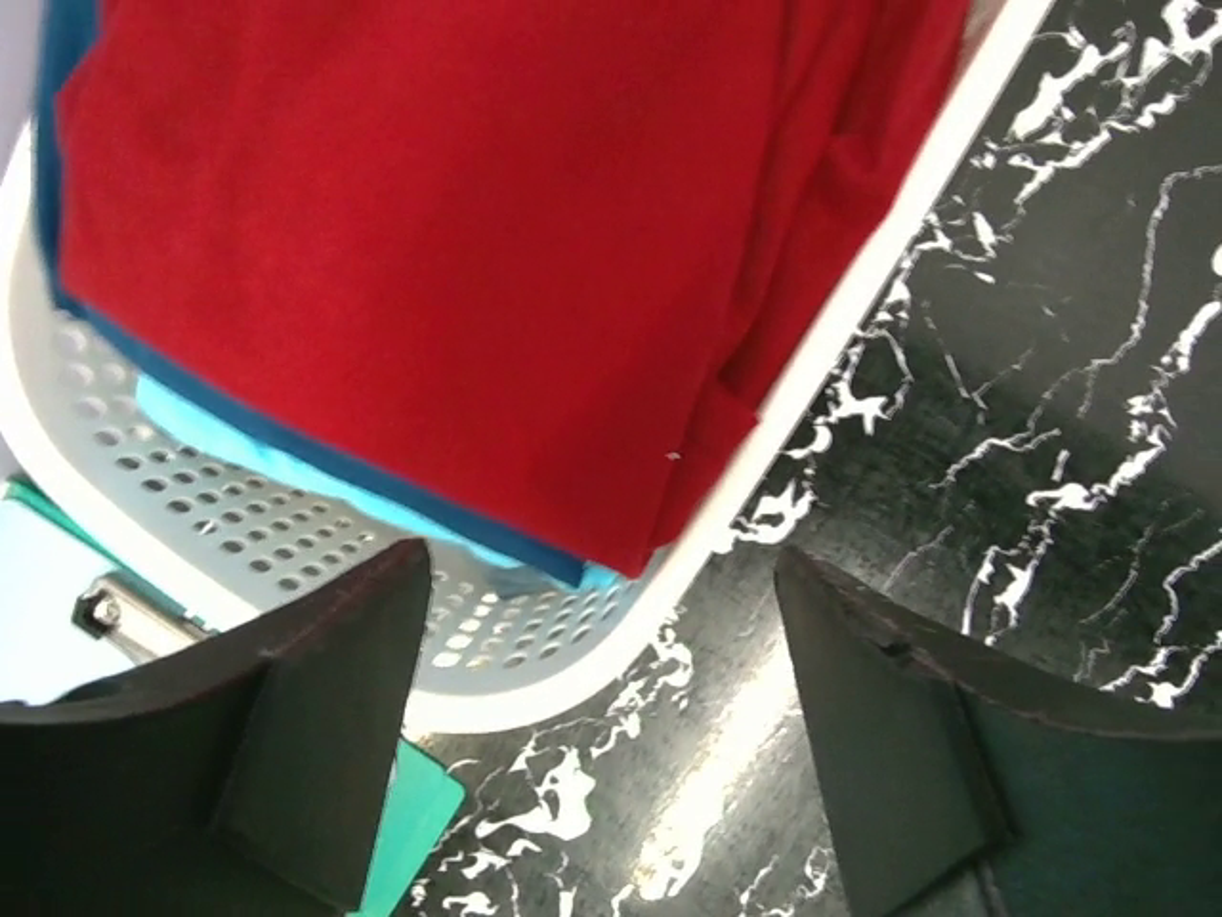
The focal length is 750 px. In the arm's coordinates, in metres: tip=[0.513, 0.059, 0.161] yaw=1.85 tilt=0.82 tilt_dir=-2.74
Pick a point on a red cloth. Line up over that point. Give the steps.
Red cloth: at (516, 249)
Where the gripper would land: (627, 533)
Offset right in the image: about -0.028 m
Offset up in the image: about 0.070 m
Image right, in the arm's axes = (cos(yaw), sin(yaw)) = (cos(1.85), sin(1.85)) = (-0.276, 0.961)
Image up, in the arm's axes = (-sin(yaw), cos(yaw)) = (-0.961, -0.276)
Move = offset right * image right + offset up * image up = -0.028 * (-0.276, 0.961) + 0.070 * (-0.961, -0.276) = (-0.060, -0.046) m
Goal = tip + move = (0.513, 0.059) + (-0.060, -0.046) = (0.453, 0.013) m
Length of the move = sqrt((-0.060)^2 + (-0.046)^2) = 0.076 m
Lined up already (within 0.02 m)? 0.076 >= 0.02, so no
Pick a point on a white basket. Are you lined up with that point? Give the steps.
White basket: at (231, 543)
Where the gripper would land: (627, 533)
Offset right in the image: about -0.141 m
Offset up in the image: about -0.014 m
Image right, in the arm's axes = (cos(yaw), sin(yaw)) = (cos(1.85), sin(1.85)) = (-0.276, 0.961)
Image up, in the arm's axes = (-sin(yaw), cos(yaw)) = (-0.961, -0.276)
Move = offset right * image right + offset up * image up = -0.141 * (-0.276, 0.961) + (-0.014) * (-0.961, -0.276) = (0.052, -0.132) m
Goal = tip + move = (0.513, 0.059) + (0.052, -0.132) = (0.565, -0.073) m
Length of the move = sqrt(0.052^2 + (-0.132)^2) = 0.142 m
Lined up (within 0.02 m)? 0.142 >= 0.02, so no
